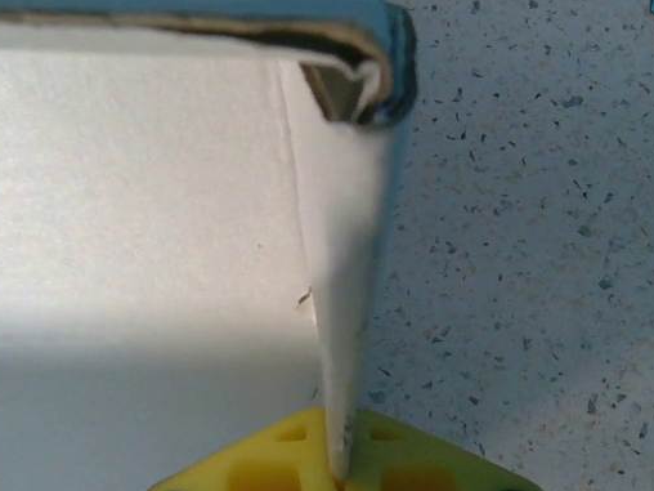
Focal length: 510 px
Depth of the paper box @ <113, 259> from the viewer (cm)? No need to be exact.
14

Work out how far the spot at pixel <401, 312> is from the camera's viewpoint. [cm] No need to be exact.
15

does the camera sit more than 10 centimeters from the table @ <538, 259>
Yes.

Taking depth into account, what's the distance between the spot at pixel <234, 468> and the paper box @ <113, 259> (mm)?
88

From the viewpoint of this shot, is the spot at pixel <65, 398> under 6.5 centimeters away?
No.

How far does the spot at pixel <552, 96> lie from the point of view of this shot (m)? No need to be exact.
0.17

